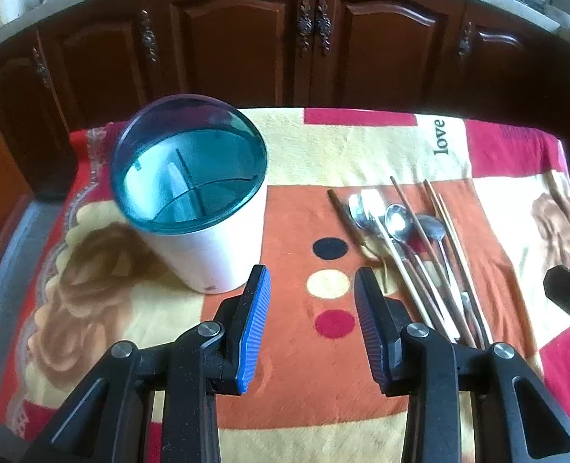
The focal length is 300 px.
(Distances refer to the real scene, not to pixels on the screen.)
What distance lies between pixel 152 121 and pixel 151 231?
102 mm

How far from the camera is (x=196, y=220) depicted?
0.583 feet

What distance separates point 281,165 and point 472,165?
0.276 meters

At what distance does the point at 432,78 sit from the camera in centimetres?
67.6

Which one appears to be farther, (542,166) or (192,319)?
(542,166)

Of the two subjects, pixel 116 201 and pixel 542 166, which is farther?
pixel 542 166

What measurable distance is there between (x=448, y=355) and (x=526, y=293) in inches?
11.55

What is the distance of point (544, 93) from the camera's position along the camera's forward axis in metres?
0.641

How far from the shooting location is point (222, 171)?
0.246 m

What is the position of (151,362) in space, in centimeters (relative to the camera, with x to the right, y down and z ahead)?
(-4.0, 3.9, 7.5)

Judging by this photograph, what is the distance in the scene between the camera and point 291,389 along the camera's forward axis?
21.6 cm

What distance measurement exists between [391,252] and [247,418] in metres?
0.207

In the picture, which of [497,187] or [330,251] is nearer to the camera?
[330,251]

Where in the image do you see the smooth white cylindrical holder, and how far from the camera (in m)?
[214, 246], 0.199 m

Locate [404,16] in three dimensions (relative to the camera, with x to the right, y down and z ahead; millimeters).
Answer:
(287, -527, 543)

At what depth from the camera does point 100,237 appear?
310 millimetres

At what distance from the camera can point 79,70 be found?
60.1 centimetres

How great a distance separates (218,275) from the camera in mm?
237
